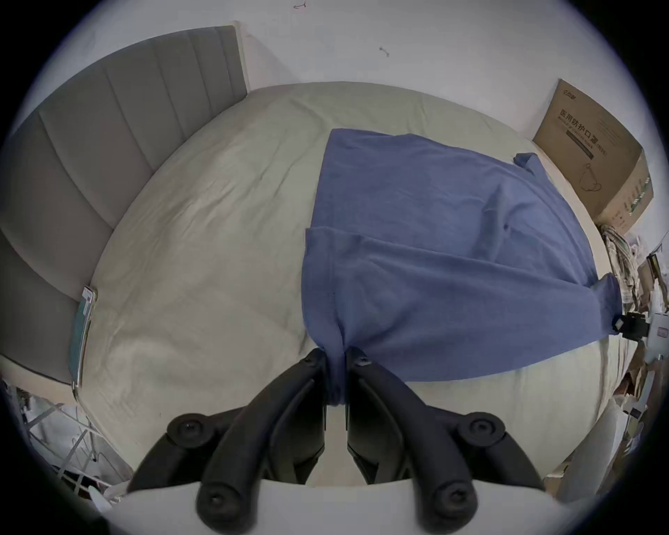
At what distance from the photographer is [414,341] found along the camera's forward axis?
0.480 feet

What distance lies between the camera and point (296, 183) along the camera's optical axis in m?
0.23

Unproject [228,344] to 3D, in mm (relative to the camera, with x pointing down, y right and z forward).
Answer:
(64, -89, 144)

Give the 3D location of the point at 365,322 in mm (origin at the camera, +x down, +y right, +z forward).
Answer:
(43, 24, 153)

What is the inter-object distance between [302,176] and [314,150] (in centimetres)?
7.0

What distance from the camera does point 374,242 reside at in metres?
0.19

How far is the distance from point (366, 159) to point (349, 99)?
359 mm

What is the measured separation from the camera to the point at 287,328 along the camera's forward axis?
15.2cm

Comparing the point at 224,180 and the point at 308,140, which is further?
the point at 308,140

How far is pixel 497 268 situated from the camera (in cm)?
16.8

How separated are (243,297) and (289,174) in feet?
0.56

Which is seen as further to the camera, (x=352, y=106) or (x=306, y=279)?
(x=352, y=106)

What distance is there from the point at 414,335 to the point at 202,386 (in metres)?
0.18

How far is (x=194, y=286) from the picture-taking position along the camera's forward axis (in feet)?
0.55

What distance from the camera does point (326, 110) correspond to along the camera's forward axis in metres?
0.37

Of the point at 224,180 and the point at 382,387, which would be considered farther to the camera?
the point at 224,180

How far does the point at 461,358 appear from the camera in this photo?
139 millimetres
